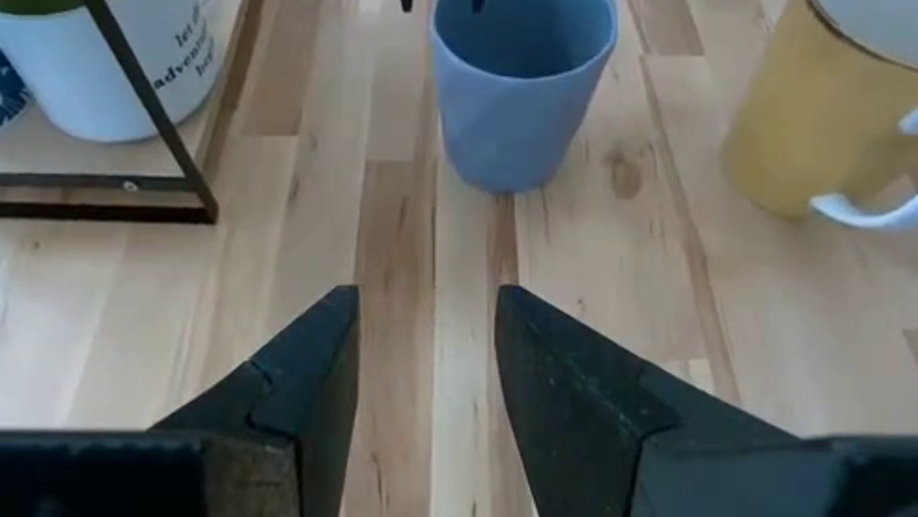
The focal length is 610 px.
Give the fingertip-relative position of the blue-grey coffee mug @ 523,51, gripper frame. [inches] 2.6 inches to the right, 0.9 inches up, 9.5 inches forward
